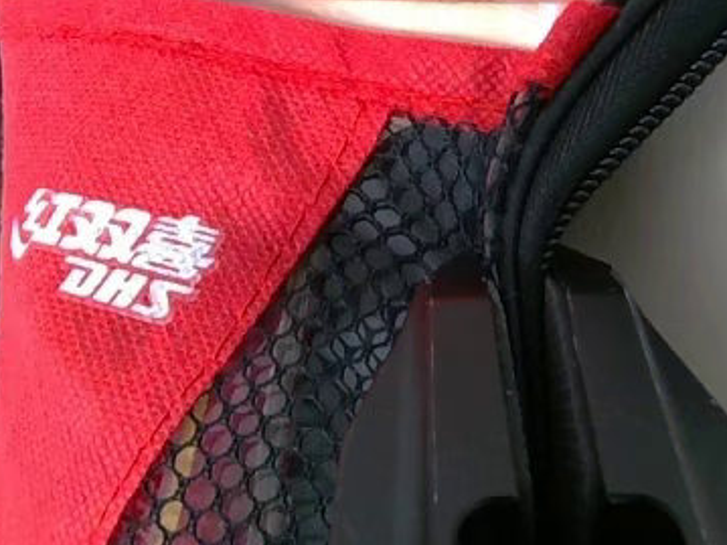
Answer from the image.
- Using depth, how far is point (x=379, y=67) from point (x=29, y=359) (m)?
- Around 0.064 m, point to point.
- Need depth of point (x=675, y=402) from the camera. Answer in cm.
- Close to 6.7 cm.
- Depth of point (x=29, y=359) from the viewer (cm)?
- 11.8 cm, roughly.
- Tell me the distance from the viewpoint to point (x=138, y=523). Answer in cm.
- The depth is 10.3 cm.
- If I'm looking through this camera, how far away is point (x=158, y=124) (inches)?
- I'd say 4.6 in.
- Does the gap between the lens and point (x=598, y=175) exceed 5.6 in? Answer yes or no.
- No
